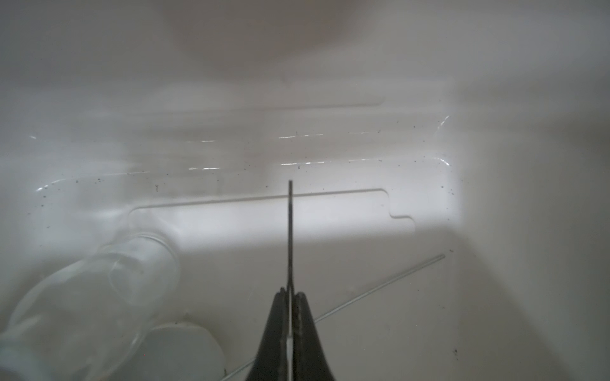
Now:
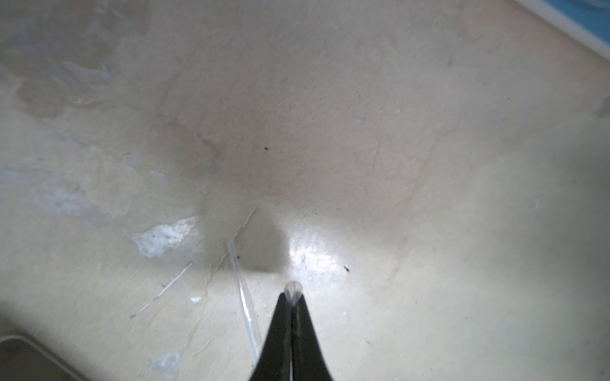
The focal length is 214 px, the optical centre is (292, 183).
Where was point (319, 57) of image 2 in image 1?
out of view
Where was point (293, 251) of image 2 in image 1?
out of view
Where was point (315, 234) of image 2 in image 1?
out of view
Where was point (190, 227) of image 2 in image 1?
out of view
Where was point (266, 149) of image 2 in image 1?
out of view
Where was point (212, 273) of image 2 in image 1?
out of view
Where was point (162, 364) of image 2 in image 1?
out of view
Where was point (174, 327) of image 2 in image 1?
out of view
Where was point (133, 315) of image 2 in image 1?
out of view
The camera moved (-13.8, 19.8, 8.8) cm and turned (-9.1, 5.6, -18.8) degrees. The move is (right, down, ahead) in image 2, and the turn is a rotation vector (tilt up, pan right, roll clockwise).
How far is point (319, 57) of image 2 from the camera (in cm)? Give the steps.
Match in image 1: out of view, so can't triangulate
Estimated depth ≈ 8.7 cm
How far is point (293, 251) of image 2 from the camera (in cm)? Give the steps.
Match in image 1: out of view, so can't triangulate
Estimated depth ≈ 10.8 cm
